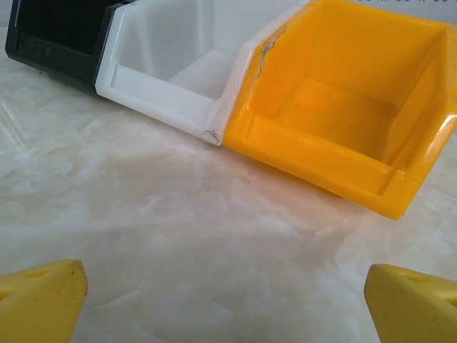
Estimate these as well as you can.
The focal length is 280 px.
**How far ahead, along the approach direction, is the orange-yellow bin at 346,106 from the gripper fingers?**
~21.1 centimeters

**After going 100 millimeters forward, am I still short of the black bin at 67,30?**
yes

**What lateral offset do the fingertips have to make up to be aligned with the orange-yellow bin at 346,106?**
right by 12.0 centimeters

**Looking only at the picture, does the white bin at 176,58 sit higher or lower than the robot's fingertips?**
higher

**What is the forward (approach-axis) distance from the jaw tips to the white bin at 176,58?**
~25.0 centimeters

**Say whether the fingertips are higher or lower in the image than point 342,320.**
higher

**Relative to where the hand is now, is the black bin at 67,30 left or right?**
left

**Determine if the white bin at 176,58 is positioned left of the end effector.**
yes

